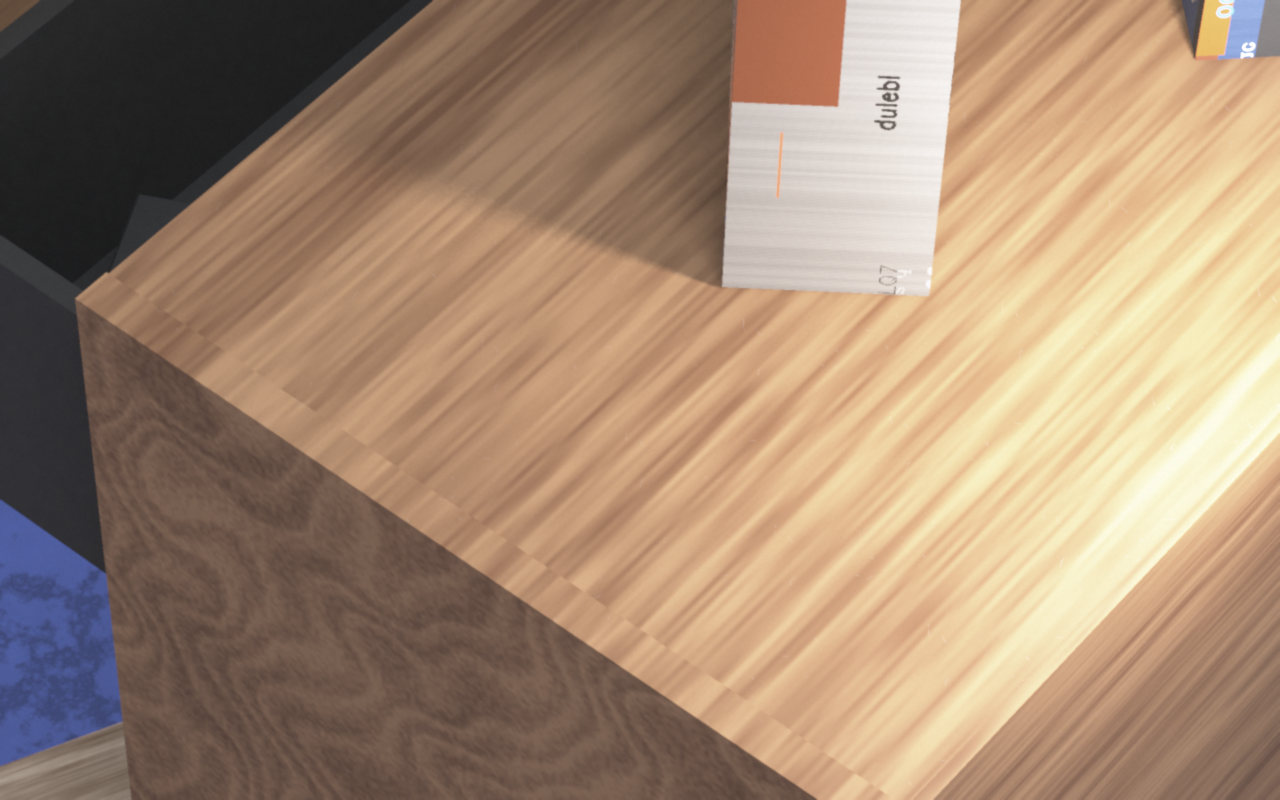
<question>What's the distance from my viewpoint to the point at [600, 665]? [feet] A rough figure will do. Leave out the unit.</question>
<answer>4</answer>
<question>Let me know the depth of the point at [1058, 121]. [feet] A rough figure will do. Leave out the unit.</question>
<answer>4</answer>
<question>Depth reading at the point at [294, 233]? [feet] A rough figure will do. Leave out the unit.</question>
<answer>4</answer>
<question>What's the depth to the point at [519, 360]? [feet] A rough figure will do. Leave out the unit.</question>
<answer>4</answer>
